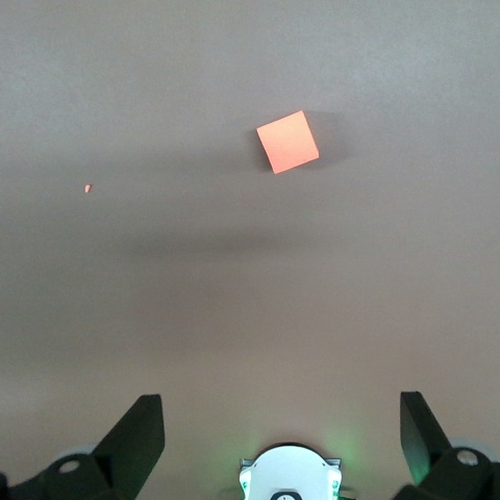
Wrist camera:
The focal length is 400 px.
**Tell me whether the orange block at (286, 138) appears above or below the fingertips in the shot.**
In the shot, the orange block at (286, 138) is above the fingertips.

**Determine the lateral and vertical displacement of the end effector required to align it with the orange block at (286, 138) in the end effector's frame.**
You'd move 1.3 cm to the left and 16.1 cm up.

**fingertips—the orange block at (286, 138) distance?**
39.4 cm, roughly.

